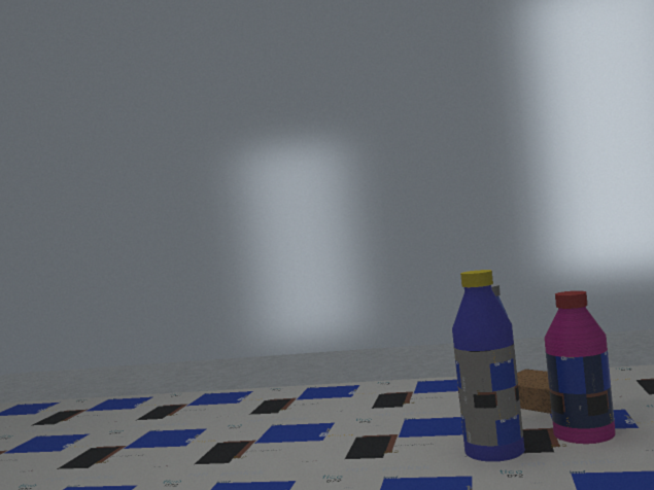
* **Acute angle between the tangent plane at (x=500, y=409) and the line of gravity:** 0 degrees
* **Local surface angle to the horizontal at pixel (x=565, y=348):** 90 degrees
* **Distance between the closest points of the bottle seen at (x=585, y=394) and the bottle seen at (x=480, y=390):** 3.8 cm
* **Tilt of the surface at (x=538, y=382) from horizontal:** 1 degree
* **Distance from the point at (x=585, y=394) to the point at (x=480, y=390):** 10.5 cm
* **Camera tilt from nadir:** 88 degrees
